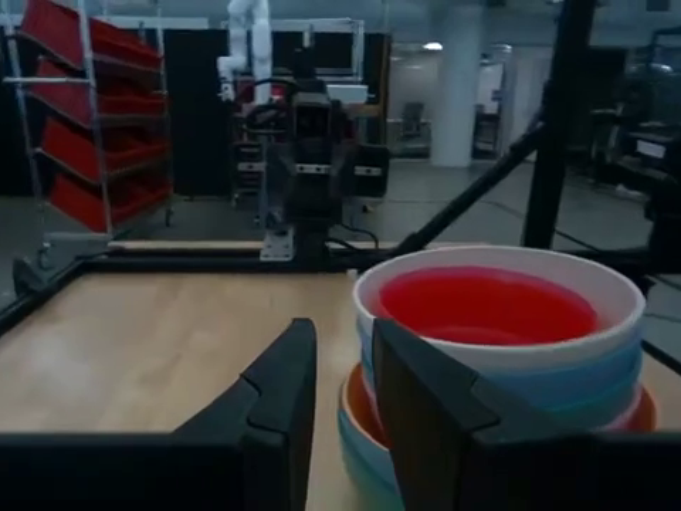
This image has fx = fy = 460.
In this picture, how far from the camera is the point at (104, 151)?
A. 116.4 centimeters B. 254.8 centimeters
B
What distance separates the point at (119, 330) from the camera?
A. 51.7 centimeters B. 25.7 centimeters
A
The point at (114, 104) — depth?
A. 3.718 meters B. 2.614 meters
B
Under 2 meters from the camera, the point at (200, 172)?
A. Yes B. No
B
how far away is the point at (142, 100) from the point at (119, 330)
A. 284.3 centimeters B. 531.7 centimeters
A
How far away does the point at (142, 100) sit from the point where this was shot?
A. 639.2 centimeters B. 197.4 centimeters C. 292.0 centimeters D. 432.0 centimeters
C
